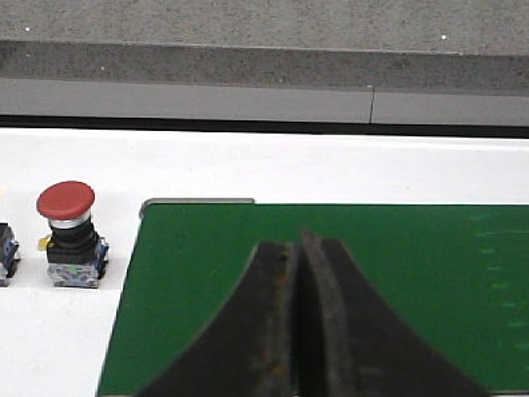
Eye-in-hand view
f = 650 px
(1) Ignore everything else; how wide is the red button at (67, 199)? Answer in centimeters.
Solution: 3.7 cm
